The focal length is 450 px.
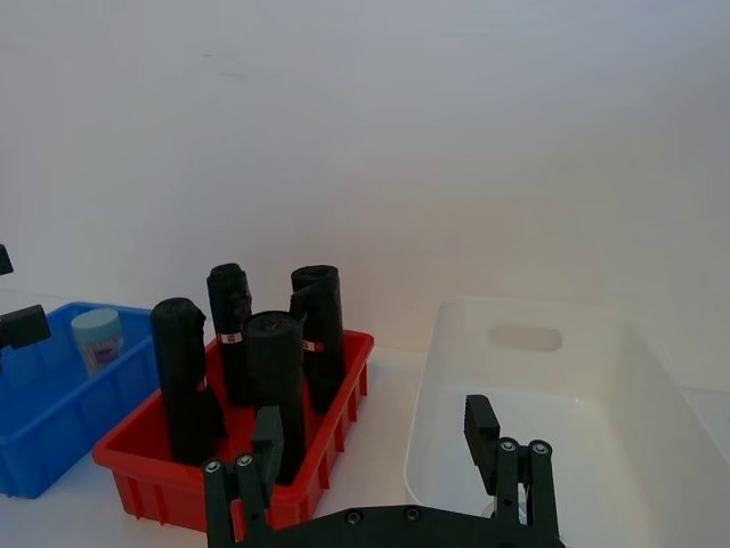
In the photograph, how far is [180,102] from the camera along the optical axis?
0.581m

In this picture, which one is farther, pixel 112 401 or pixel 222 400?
pixel 222 400

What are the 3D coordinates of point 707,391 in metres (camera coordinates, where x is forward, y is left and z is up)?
(0.530, -0.410, -0.139)

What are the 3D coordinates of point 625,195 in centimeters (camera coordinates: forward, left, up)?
(47.7, -28.1, 8.4)

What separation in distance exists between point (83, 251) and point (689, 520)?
820 millimetres

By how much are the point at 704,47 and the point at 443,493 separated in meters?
0.473

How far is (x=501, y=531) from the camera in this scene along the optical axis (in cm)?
10.9

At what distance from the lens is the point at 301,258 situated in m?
0.617

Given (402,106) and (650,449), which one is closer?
(650,449)

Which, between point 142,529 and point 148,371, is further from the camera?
point 148,371

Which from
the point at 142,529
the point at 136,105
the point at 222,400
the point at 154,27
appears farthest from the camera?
the point at 136,105

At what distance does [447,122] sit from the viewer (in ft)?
1.643

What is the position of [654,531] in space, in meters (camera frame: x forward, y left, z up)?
(0.347, -0.226, -0.200)

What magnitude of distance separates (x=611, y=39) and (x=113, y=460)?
0.577m

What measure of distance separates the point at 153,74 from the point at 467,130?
407 mm

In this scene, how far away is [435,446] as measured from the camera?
440mm

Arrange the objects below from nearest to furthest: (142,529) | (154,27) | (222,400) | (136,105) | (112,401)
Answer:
(142,529) → (112,401) → (222,400) → (154,27) → (136,105)

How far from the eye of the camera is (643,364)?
0.405m

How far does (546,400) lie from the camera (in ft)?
1.650

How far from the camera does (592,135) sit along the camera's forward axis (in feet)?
1.526

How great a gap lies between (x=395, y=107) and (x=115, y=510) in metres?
0.482

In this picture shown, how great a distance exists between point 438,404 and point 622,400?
0.596ft

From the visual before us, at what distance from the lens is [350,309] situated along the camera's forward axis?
62.8 centimetres
